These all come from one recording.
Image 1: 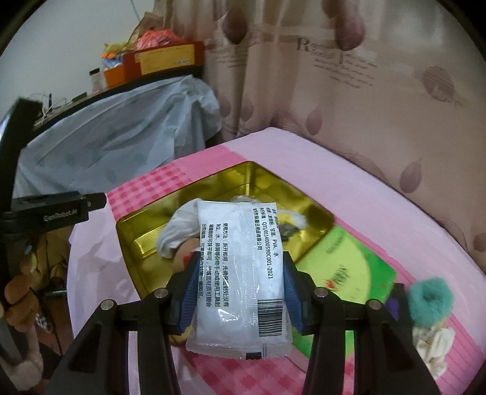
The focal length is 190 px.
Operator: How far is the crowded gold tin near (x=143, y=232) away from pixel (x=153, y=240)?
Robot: 2 cm
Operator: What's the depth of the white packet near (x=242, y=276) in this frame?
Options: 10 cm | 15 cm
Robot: 10 cm
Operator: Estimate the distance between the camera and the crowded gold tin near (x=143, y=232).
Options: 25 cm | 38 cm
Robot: 25 cm
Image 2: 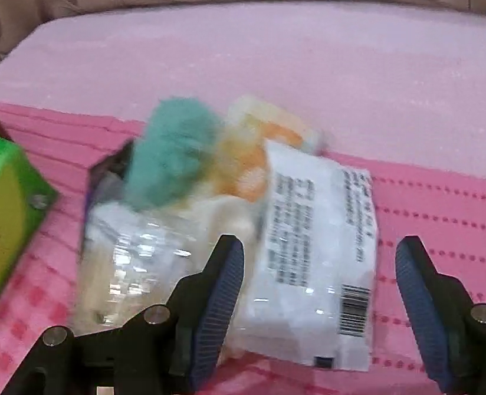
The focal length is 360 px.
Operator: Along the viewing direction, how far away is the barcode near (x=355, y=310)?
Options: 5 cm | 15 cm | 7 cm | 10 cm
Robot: 15 cm
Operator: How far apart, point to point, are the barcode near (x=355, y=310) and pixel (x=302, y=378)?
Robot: 4 cm
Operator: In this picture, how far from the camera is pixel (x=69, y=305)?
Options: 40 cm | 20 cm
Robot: 20 cm
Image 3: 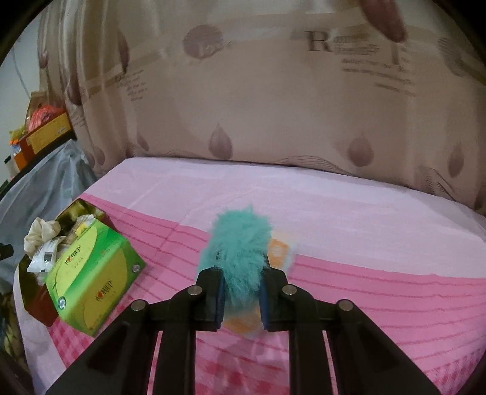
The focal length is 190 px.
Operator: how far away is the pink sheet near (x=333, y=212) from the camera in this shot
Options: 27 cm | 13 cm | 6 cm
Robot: 27 cm
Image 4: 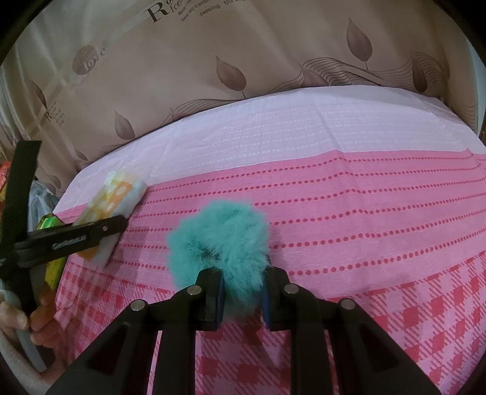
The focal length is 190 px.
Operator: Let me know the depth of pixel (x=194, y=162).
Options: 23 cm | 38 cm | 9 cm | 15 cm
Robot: 23 cm
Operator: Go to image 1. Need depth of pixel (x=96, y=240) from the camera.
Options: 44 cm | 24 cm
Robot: 24 cm
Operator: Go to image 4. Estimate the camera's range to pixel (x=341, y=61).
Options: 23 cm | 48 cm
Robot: 23 cm
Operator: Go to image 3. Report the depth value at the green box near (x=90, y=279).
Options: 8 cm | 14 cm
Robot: 14 cm
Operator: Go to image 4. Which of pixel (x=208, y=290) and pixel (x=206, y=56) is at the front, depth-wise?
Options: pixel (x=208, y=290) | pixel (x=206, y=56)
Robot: pixel (x=208, y=290)
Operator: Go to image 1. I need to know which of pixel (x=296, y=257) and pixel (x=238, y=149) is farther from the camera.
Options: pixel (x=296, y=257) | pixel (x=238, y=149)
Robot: pixel (x=238, y=149)
